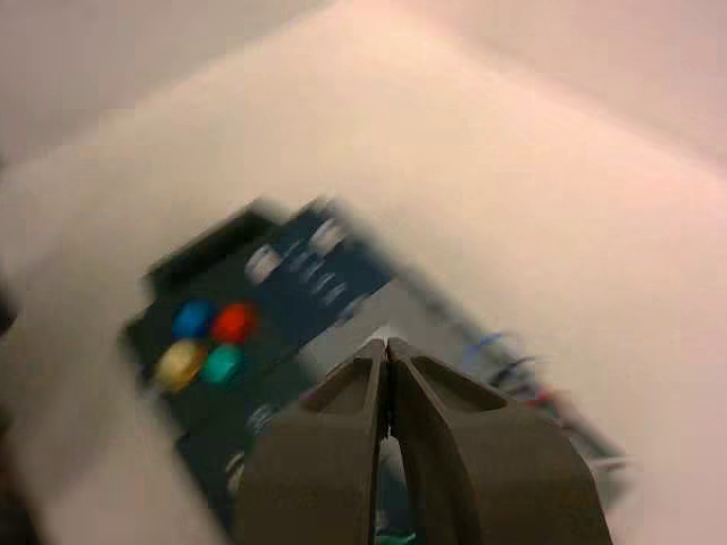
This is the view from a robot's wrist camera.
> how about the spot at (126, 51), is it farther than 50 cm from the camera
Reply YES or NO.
YES
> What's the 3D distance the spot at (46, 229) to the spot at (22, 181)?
It's about 10.6 cm.
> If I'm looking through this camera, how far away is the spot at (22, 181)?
Roughly 60.5 cm.
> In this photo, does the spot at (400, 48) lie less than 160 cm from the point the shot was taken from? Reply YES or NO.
YES
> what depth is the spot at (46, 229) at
Close to 55.5 cm.
